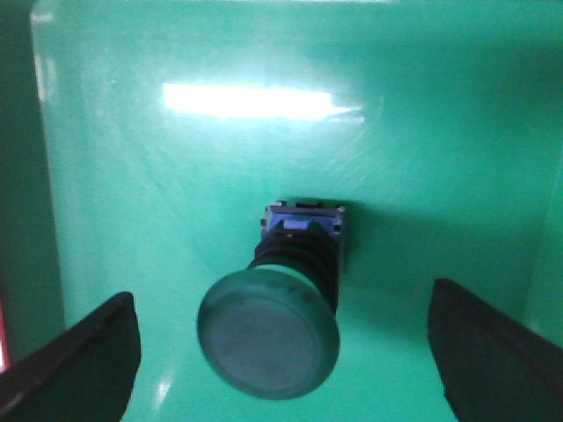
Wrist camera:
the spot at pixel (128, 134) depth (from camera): 0.192 meters.
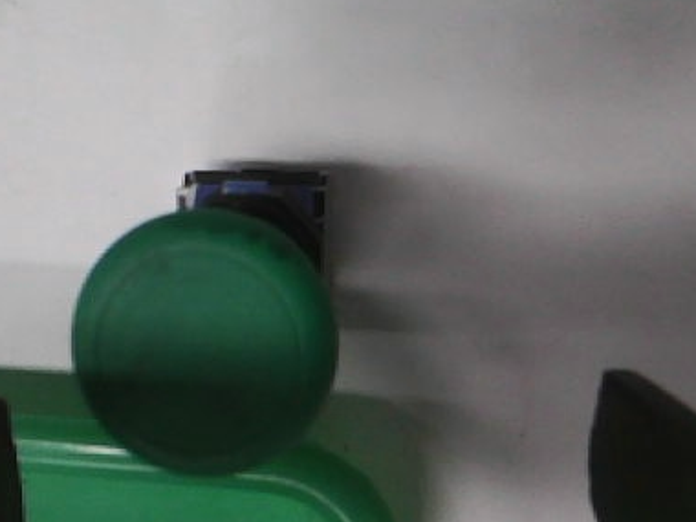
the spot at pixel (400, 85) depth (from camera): 0.195 meters.
